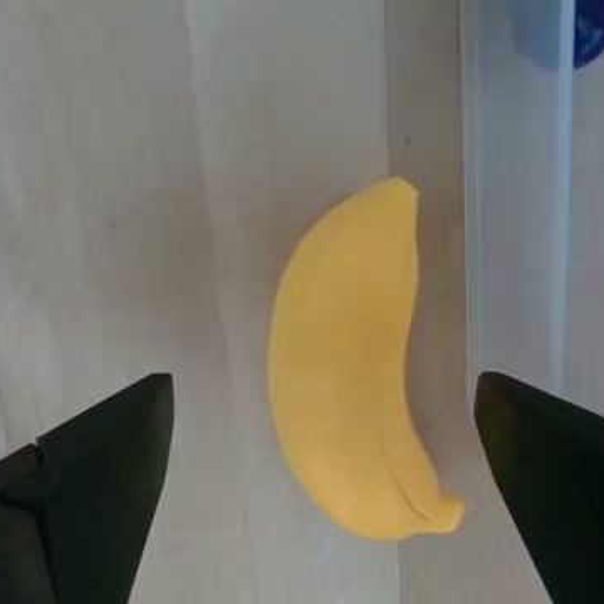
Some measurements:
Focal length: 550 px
Sideways and up-down adjustment to point the claw at the yellow banana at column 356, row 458, in millimetres?
Answer:
8 mm to the right; 24 mm down
Find the depth of the yellow banana. Measure in millimetres.
Answer:
131 mm
